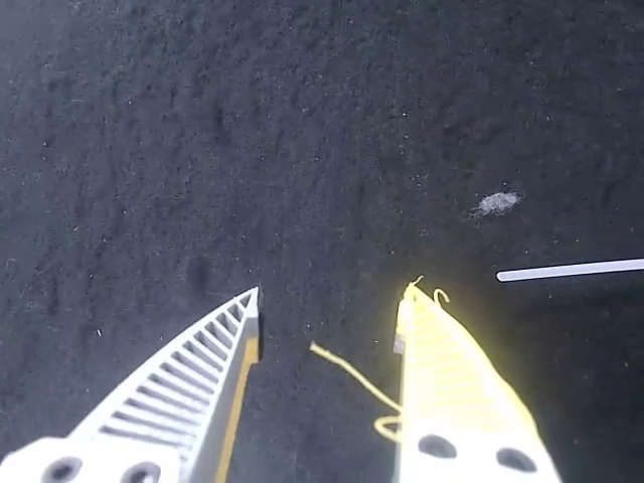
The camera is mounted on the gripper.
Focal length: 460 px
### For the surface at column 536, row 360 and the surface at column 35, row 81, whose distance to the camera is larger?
The surface at column 35, row 81.

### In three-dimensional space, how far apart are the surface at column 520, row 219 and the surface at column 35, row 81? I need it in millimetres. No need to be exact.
About 285 mm.

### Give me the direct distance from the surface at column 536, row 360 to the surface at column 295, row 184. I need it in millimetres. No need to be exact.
About 116 mm.

